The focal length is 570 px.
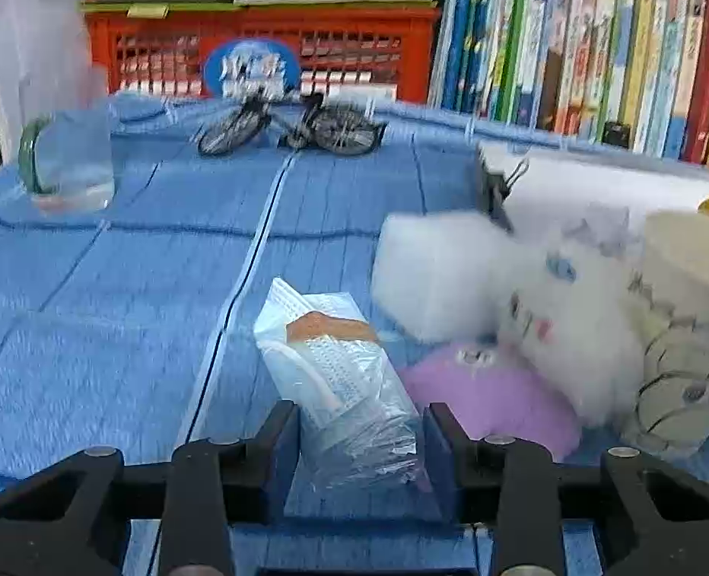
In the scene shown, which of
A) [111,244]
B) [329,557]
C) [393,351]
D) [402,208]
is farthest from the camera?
[402,208]

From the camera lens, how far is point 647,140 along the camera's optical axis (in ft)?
2.100

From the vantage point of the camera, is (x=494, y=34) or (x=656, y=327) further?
(x=494, y=34)

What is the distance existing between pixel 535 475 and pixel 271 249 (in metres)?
0.279

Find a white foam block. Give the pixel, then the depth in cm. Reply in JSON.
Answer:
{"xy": [439, 271], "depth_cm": 25.2}

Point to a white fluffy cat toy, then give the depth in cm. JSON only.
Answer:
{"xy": [567, 316], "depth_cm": 19.5}

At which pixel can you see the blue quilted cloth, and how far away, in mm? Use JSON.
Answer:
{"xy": [65, 292], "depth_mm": 294}

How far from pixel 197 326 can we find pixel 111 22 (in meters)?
0.447

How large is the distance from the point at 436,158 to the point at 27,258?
0.363 meters

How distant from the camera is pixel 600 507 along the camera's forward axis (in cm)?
8.5

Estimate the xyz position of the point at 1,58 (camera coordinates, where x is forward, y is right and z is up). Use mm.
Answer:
(414, -324, 207)

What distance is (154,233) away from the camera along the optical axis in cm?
35.6

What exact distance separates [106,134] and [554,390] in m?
0.367

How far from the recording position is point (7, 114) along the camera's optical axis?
1.440 ft

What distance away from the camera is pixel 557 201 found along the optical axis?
16.83 inches

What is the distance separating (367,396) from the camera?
147 millimetres

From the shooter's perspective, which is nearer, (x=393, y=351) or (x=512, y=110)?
(x=393, y=351)

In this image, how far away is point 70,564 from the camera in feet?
0.189

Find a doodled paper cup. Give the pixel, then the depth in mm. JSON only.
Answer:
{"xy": [703, 331], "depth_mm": 178}

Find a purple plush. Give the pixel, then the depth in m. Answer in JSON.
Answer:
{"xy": [489, 399], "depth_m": 0.201}

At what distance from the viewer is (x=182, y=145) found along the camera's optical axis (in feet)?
1.665

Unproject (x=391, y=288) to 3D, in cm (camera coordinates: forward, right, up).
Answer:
(27.8, 1.8, 0.0)

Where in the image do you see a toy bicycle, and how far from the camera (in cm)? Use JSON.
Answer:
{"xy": [293, 128], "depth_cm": 52.4}
